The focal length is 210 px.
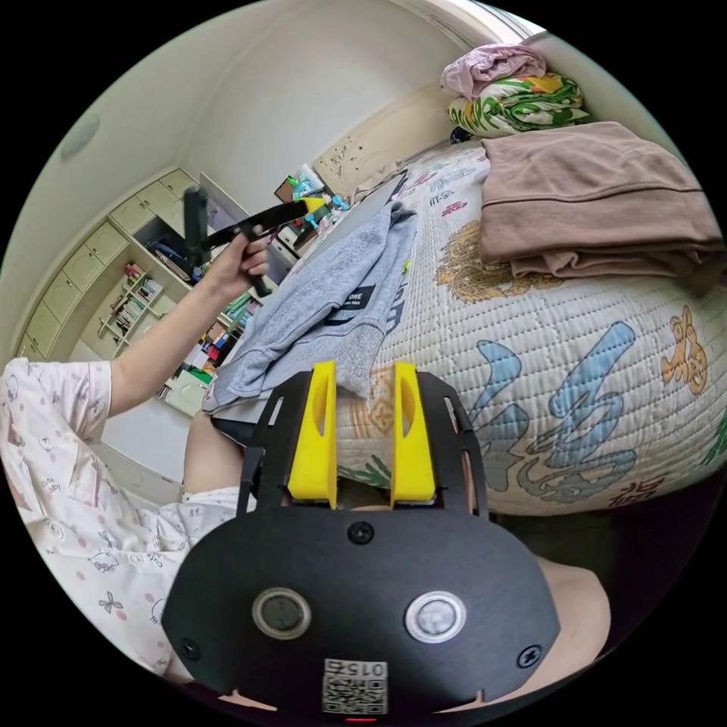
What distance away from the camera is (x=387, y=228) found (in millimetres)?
437

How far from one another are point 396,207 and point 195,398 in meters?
3.453

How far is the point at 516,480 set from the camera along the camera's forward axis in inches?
7.14

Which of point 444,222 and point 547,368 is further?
point 444,222

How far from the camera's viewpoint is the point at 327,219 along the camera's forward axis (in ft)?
7.117

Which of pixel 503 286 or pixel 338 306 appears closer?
pixel 503 286

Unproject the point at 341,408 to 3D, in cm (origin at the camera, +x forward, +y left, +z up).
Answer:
(28.4, 2.3, -5.1)

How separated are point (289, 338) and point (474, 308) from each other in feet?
1.033

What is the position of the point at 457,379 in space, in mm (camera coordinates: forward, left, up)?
(188, -91, -9)

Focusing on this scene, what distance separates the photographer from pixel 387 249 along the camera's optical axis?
1.432 feet

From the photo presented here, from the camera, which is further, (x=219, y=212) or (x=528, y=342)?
(x=219, y=212)

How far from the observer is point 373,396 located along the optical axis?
25.3 cm

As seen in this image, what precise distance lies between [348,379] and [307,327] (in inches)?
7.35

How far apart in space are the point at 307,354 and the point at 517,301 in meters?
0.292

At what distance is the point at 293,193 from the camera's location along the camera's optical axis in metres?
2.305

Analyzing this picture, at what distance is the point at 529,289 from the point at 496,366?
91mm

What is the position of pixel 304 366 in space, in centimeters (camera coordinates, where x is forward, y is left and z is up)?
(32.0, 8.4, 0.6)

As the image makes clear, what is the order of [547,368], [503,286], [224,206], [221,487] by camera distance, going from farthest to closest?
1. [224,206]
2. [221,487]
3. [503,286]
4. [547,368]

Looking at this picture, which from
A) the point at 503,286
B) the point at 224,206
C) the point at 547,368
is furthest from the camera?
the point at 224,206

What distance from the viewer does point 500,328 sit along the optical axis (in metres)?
0.172

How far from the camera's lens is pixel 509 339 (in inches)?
6.42

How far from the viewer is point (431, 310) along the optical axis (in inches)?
9.57

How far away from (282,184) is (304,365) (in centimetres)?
369.1
